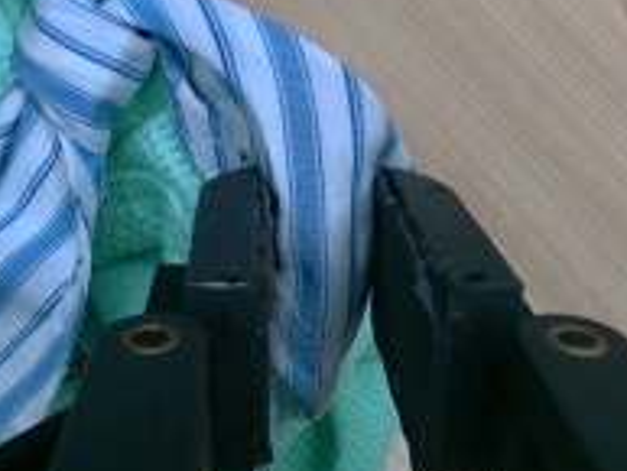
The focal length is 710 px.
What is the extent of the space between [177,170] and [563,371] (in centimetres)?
5.5

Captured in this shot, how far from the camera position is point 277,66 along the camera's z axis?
85 millimetres

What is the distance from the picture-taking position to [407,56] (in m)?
0.20

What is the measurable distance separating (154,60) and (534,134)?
0.14 meters

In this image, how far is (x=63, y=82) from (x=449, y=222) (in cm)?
5.1

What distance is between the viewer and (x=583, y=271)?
0.19m

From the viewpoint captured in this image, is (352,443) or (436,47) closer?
(352,443)

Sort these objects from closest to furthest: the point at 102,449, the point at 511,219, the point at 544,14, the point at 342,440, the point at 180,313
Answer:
the point at 102,449
the point at 180,313
the point at 342,440
the point at 511,219
the point at 544,14

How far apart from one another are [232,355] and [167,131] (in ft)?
0.12

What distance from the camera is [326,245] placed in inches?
3.50

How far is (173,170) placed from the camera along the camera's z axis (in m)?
0.10

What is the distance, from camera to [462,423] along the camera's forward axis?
76mm

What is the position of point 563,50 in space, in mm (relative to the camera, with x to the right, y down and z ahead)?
(74, -55, 212)

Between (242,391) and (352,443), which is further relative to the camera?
(352,443)

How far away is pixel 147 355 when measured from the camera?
64 millimetres

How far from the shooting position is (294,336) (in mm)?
92

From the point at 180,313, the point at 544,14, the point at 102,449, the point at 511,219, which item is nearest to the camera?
the point at 102,449

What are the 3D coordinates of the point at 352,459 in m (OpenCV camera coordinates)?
(0.008, 0.048, 0.156)

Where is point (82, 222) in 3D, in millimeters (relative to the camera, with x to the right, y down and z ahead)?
(-31, -2, 92)

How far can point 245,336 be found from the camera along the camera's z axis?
71 millimetres

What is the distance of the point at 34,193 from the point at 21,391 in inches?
1.07

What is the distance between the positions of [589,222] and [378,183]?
0.393ft

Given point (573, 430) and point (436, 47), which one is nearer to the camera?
point (573, 430)
